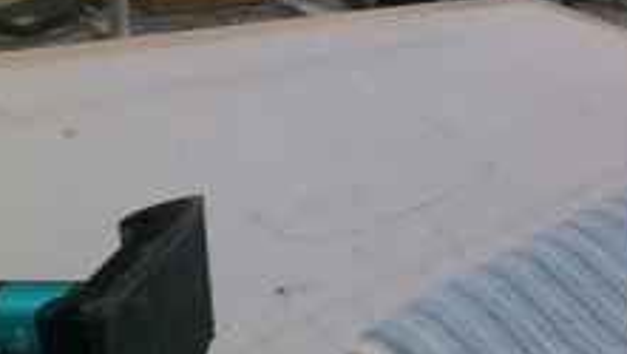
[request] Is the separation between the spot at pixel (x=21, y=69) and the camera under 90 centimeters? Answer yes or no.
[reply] yes
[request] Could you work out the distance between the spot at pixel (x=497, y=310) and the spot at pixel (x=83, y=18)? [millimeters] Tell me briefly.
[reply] Straight-line distance, the spot at pixel (x=497, y=310) to the spot at pixel (x=83, y=18): 2239 millimeters.
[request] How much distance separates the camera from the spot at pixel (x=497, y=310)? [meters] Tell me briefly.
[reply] In this image, the depth of the spot at pixel (x=497, y=310) is roughly 0.224 meters.
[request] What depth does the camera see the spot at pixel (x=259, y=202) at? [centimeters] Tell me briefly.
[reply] Seen from the camera, the spot at pixel (x=259, y=202) lies at a depth of 28.6 centimeters.
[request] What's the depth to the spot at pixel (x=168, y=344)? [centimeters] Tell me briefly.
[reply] From the viewpoint of this photo, the spot at pixel (x=168, y=344) is 8.3 centimeters away.
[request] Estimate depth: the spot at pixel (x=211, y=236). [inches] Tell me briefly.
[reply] Along the camera's viewing axis, the spot at pixel (x=211, y=236) is 10.3 inches out.
